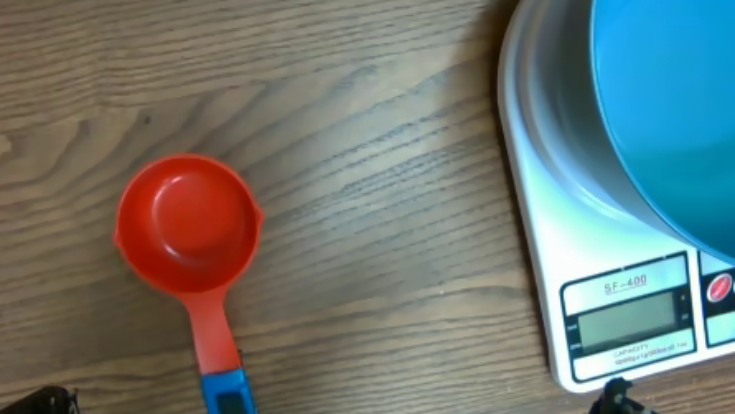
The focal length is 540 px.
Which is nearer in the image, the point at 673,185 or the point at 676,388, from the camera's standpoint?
the point at 673,185

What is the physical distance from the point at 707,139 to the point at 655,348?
4.21 inches

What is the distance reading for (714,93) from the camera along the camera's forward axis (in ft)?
0.829

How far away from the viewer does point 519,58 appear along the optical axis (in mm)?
254

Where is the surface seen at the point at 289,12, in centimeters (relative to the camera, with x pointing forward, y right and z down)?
(27.0, -4.0, -9.7)

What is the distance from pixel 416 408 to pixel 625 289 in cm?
12.2

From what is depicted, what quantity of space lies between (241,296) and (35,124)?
132 millimetres

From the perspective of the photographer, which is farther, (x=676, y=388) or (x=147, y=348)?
(x=676, y=388)

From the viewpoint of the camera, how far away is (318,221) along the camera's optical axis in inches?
10.77

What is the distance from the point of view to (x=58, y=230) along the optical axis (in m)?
0.259

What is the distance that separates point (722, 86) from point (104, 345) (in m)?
0.321

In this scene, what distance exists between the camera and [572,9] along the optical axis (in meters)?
0.203

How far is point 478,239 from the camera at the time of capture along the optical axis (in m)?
0.283

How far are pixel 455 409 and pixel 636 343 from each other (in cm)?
9.8

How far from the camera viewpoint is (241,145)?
0.268m

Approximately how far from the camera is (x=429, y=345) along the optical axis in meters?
0.281

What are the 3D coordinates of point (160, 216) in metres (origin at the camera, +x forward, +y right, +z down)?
(0.256, -0.101, 0.005)

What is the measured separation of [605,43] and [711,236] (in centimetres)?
9.4

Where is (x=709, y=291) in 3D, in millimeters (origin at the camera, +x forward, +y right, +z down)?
(277, 173, 43)

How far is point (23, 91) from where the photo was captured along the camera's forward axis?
0.841 feet
